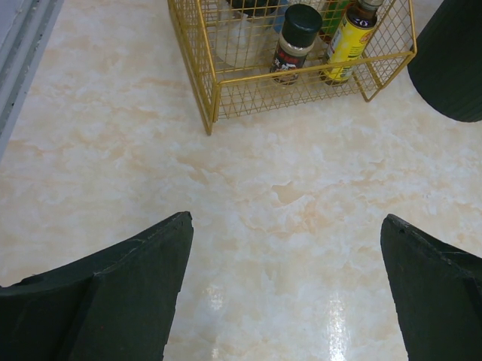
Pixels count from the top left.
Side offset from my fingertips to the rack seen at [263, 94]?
Maybe 0.029 m to the left.

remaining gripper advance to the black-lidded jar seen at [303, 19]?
0.268 m more.

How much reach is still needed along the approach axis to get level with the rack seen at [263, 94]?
Roughly 0.311 m ahead of the tips.

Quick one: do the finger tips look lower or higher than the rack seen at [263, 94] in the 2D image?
In the 2D image, the finger tips appear lower than the rack seen at [263, 94].

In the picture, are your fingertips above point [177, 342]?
Yes.

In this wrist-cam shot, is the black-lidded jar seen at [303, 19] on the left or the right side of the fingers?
I'd say right.

